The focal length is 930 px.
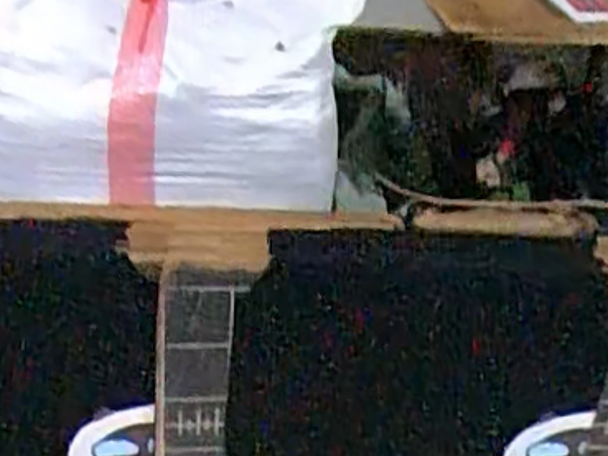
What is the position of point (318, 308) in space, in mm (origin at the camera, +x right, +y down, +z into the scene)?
(23, 124, 1436)

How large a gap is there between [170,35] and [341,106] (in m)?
0.819

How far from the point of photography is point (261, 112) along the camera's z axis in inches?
53.52

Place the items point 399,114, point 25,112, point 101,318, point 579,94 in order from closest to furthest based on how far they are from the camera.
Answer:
point 25,112, point 101,318, point 579,94, point 399,114

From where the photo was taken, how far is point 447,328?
1521 millimetres

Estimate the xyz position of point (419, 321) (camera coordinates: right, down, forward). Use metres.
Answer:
(0.184, 0.150, 1.497)

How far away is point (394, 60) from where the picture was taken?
1891 mm

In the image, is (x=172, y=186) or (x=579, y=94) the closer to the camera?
(x=172, y=186)

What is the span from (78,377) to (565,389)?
0.801 m

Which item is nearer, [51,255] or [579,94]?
[51,255]

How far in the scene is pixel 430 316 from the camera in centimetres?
149.8

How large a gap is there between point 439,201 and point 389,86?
28.3cm

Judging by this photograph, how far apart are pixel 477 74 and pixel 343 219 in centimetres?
52.7

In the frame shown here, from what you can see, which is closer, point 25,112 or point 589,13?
point 25,112

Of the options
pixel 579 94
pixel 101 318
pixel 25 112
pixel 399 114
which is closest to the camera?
pixel 25 112

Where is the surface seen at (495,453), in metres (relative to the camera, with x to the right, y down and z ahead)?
(0.331, 0.390, 1.630)

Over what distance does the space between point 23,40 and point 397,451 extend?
0.912 metres

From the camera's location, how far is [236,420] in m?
1.522

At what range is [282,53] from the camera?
1.338 m

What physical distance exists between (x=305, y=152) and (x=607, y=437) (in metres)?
0.706

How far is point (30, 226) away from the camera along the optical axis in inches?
53.93

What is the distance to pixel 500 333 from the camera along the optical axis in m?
1.542

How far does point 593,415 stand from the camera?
1574 millimetres
